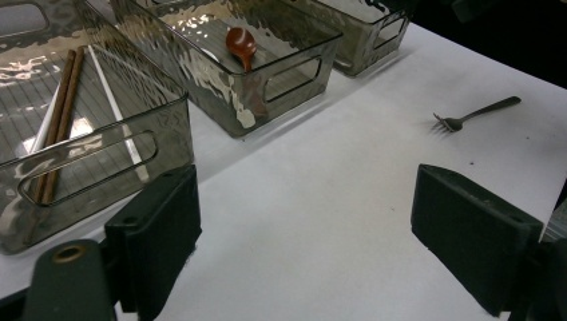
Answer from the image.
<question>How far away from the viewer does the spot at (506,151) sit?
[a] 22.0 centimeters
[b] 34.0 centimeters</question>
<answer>[b] 34.0 centimeters</answer>
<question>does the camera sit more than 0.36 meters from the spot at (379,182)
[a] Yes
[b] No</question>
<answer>[b] No</answer>
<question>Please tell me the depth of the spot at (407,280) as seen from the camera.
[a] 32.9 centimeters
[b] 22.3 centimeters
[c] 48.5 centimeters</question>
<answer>[b] 22.3 centimeters</answer>
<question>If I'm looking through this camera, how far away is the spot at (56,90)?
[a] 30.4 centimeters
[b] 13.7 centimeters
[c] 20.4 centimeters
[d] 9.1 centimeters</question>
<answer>[a] 30.4 centimeters</answer>
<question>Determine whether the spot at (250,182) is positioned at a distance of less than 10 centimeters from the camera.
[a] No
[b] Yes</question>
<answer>[a] No</answer>
